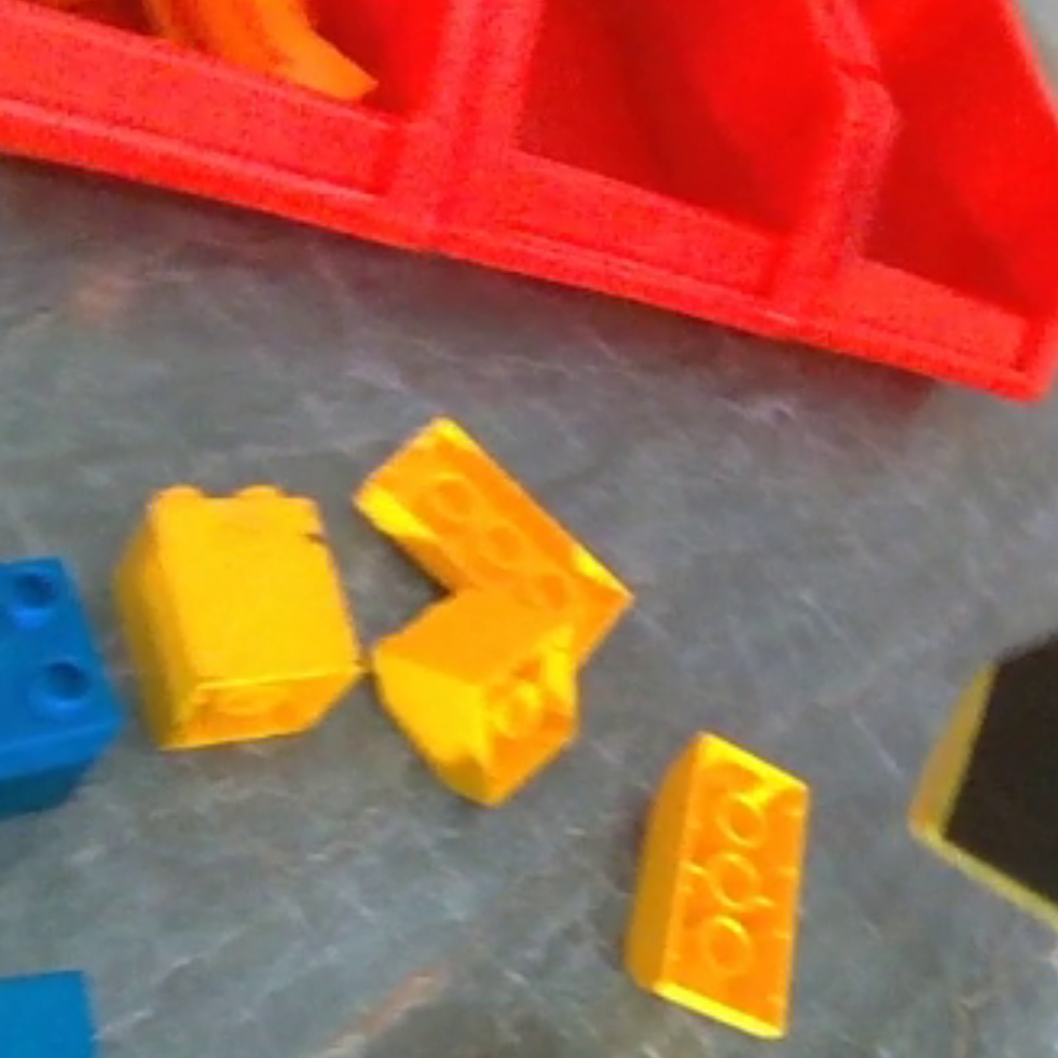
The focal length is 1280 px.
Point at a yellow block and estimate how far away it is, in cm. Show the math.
Location: (234, 613)
Edges: (203, 497), (266, 734)
Apparent span = sqrt((266 - 203)^2 + (734 - 497)^2) = 245 px
Real span: about 4.8 cm
Distance from the camera = focal length * real span / apparent span = 1280 * 4.8 / 245 = 25.1 cm
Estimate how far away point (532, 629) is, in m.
0.276
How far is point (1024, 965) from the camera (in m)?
0.363
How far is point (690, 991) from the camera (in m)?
0.266
